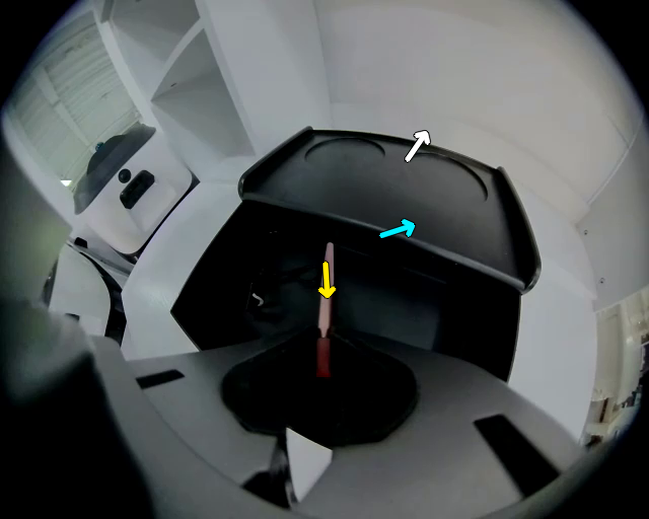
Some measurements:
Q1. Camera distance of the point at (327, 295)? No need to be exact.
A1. about 12 centimeters

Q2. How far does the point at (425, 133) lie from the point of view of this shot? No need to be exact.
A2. about 22 centimeters

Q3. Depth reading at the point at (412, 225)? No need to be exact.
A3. about 9 centimeters

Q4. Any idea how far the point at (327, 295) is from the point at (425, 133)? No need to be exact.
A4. about 35 centimeters

